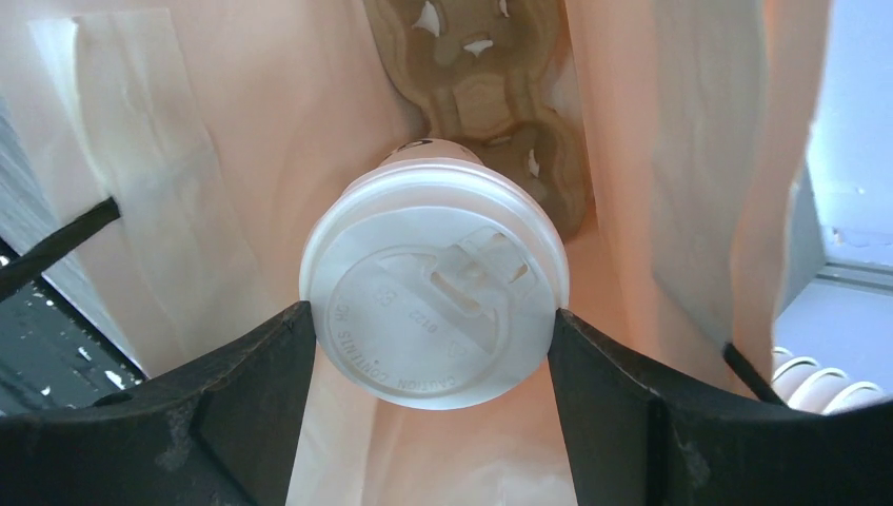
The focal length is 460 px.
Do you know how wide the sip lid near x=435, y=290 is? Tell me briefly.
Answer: The physical width of the sip lid near x=435, y=290 comes out to 8.1 centimeters.
